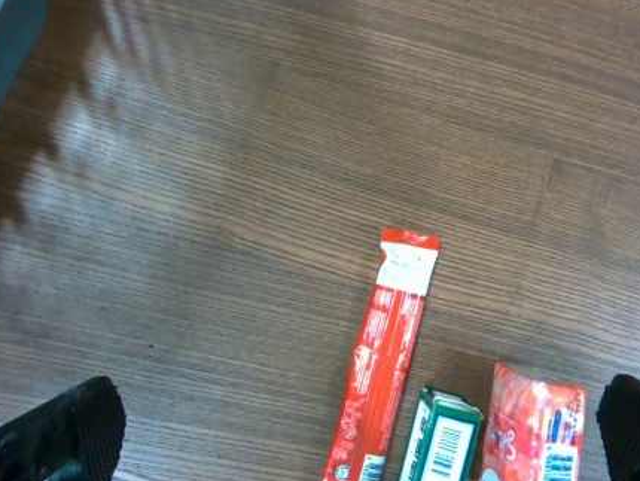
<question>If the screen darkens row by row starting at the top, which of the red stick packet seen at (411, 250) or the green packet seen at (447, 422) goes dark first?</question>
<answer>the red stick packet</answer>
<question>Is the green packet seen at (447, 422) closer to the image's left edge than to its right edge?</question>
<answer>no</answer>
<question>Calling sorted(objects, key=lambda o: o.y) on pixel coordinates with y pointing down, which is last, the green packet seen at (447, 422) or the red stick packet seen at (411, 250)?</question>
<answer>the green packet</answer>
